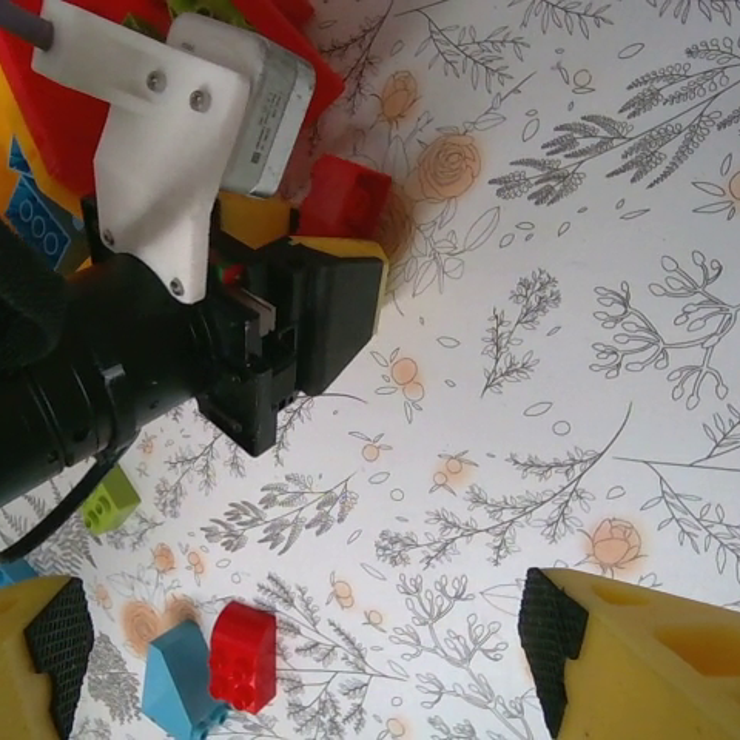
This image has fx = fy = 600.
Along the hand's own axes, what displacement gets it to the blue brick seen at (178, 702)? Left: 2.6 in, down: 9.2 in, forward: 6.0 in
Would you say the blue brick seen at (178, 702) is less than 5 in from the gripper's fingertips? No
